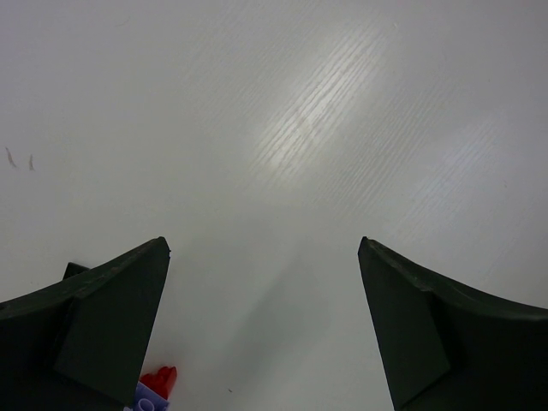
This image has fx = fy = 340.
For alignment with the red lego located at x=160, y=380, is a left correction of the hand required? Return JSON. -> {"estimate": true}
